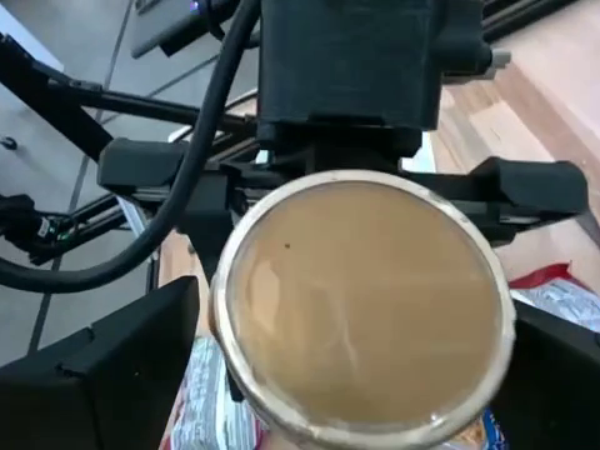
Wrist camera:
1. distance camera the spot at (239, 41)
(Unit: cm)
About 12.2 centimeters
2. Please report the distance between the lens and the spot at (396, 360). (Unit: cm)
About 7.6 centimeters
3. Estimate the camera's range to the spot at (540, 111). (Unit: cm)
About 44.8 centimeters
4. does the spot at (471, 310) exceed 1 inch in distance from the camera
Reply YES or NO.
YES
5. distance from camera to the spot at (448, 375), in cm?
About 7.4 centimeters
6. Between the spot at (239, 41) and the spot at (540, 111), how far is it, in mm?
About 436 millimeters
